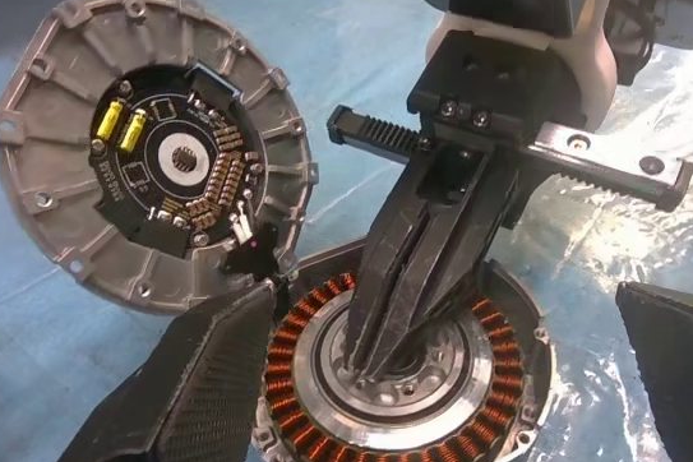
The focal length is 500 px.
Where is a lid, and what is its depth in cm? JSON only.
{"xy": [72, 190], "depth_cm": 12.6}
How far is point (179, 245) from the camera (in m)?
0.142
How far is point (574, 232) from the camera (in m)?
0.228
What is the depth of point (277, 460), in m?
0.131
